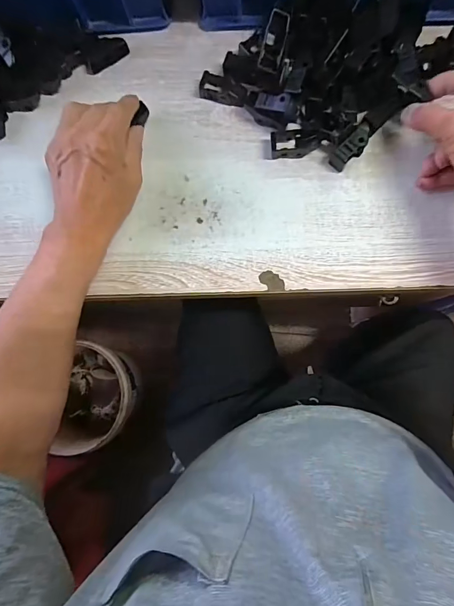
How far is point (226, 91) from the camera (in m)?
0.388
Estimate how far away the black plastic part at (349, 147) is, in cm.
37.7
